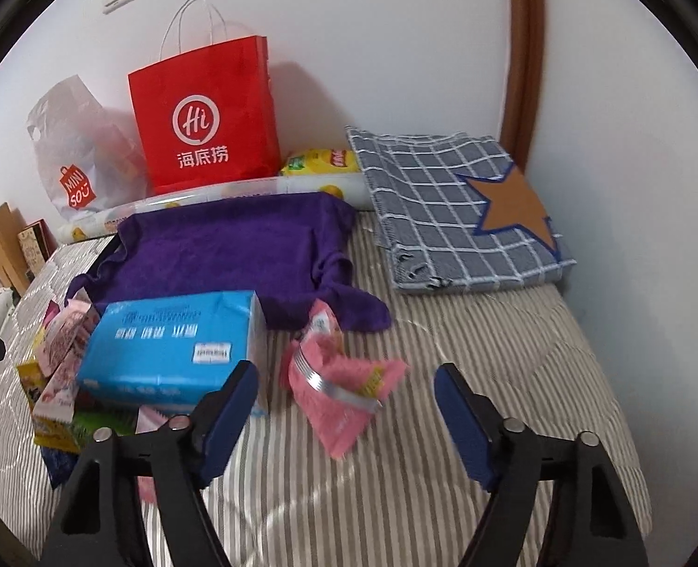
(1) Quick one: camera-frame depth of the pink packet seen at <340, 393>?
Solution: The distance between the lens and the pink packet seen at <340, 393> is 167 mm.
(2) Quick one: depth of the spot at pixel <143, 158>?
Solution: The distance between the lens and the spot at pixel <143, 158> is 409 mm.
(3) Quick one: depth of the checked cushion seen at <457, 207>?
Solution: The distance between the lens and the checked cushion seen at <457, 207> is 356 mm.
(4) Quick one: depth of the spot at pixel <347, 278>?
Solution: The distance between the lens and the spot at pixel <347, 278> is 276 mm.
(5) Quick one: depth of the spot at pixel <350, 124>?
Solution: The distance between the lens and the spot at pixel <350, 124> is 484 mm.
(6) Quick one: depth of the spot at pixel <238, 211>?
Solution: The distance between the lens and the spot at pixel <238, 211> is 380 mm.
